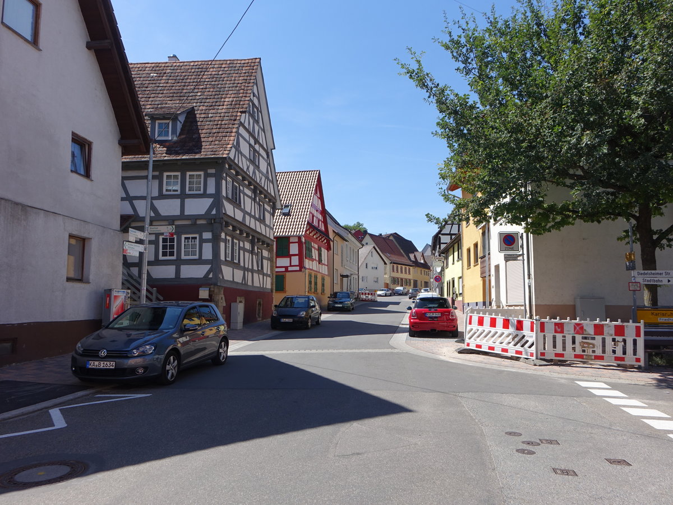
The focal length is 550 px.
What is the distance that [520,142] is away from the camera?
13211mm

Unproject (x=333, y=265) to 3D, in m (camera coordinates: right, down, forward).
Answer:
(-0.25, 1.23, 53.91)

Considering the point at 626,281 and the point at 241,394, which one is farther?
the point at 626,281

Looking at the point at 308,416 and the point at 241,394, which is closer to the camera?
the point at 308,416

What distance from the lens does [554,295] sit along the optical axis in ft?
59.9

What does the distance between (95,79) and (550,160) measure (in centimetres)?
1235

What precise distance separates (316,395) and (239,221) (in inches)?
672

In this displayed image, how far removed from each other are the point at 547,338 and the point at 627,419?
18.7 ft

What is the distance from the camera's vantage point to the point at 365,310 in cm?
4216

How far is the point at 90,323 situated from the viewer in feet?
48.0

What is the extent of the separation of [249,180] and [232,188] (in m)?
2.18

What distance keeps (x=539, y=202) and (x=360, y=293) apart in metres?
52.3

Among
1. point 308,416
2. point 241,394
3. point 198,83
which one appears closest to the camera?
point 308,416

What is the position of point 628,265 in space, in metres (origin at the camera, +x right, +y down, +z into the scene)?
(7.04, 0.30, 13.28)

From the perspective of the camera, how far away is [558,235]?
18.2m

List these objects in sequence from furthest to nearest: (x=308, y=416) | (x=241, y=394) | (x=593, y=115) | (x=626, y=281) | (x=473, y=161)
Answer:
(x=626, y=281)
(x=473, y=161)
(x=593, y=115)
(x=241, y=394)
(x=308, y=416)

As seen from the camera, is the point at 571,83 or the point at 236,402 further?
the point at 571,83

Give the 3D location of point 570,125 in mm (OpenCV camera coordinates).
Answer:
(5325, -2896, 12578)

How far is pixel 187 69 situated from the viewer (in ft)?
88.4

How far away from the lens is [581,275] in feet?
59.7

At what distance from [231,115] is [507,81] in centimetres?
1326

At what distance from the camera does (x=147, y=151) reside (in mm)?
17141

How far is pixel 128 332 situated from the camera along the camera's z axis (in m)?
10.1
